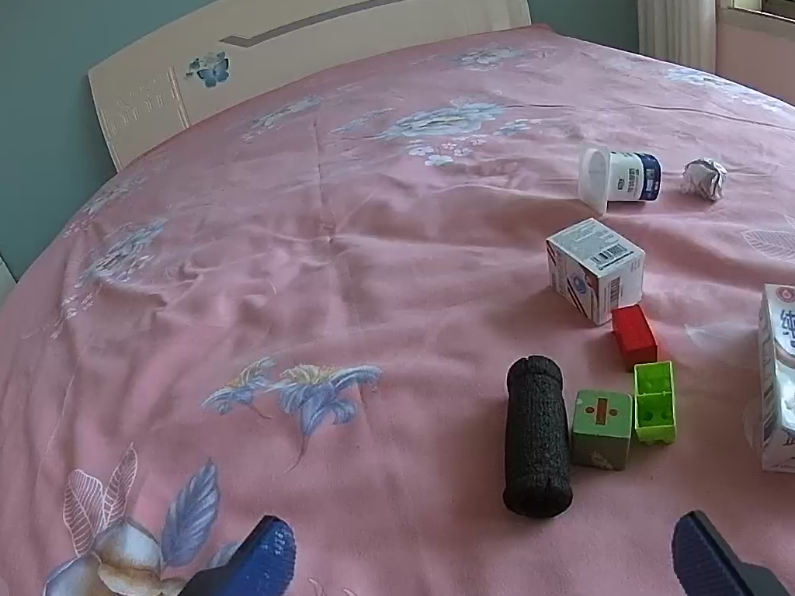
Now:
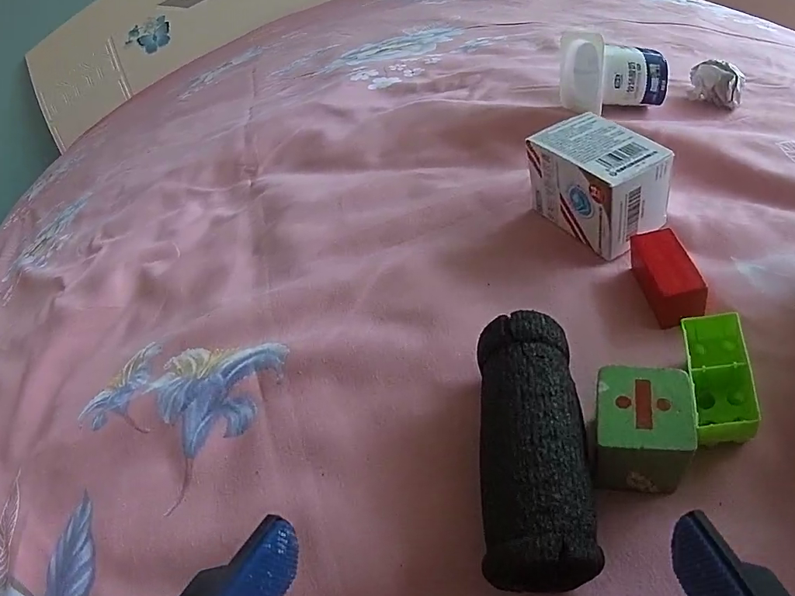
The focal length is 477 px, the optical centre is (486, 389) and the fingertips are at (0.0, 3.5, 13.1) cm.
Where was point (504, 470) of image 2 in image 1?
[518, 442]
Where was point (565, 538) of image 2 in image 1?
[549, 477]
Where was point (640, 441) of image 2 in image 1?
[596, 431]
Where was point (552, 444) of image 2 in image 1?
[546, 428]
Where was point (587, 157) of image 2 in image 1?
[585, 256]
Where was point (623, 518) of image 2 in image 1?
[588, 479]
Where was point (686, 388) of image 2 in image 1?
[630, 404]
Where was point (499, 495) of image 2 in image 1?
[515, 454]
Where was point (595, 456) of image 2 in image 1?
[572, 441]
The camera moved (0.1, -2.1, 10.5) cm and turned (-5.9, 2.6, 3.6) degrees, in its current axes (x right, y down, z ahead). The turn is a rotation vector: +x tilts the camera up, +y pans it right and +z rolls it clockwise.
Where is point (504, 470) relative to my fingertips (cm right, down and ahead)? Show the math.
Match in image 1: (518, 442)
Lens distortion: small
Without the rotation = (518, 442) rotated by (5.9, -2.6, -3.6) degrees = (498, 391)
Shift in y = 391 − 470 = -79 px
Pixels from centre = 391 − 389 = 2 px
Depth = (focal length × move down − pixels from centre × move ahead) ÷ shift = (477 × (-2.1) − 2 × 10.5) ÷ (-79) = (-1001.7 − 21) ÷ (-79) = -1022.7 ÷ (-79) = 12.9 cm
Right of the camera = (x − centre x) × depth ÷ focal length = (504 − 486) × 12.9 ÷ 477 = 0.5 cm
Down from the camera = (y − centre y) × depth ÷ focal length = (470 − 389) × 12.9 ÷ 477 = 2.2 cm
Offset = (right, down, depth) − fingertips = (0.5, 2.2, 12.9) − (0.0, 3.5, 13.1) = (0.5, -1.3, -0.2) cm
Between the fingers? maybe
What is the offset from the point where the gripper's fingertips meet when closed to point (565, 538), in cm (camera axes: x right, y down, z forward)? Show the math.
Match in image 1: (549, 477)
Lens distortion: small
Without the rotation = (549, 477) rotated by (5.9, -2.6, -3.6) degrees = (530, 423)
Shift in y = 423 − 538 = -115 px
Pixels from centre = 423 − 389 = 34 px
Depth = (focal length × move down − pixels from centre × move ahead) ÷ shift = (477 × (-2.1) − 34 × 10.5) ÷ (-115) = (-1001.7 − 357) ÷ (-115) = -1358.7 ÷ (-115) = 11.8 cm
Right of the camera ≈ 2.0 cm
Down from the camera ≈ 3.9 cm
Offset = (right, down, depth) − fingertips = (2.0, 3.9, 11.8) − (0.0, 3.5, 13.1) = (2.0, 0.4, -1.3) cm
Between the fingers? maybe
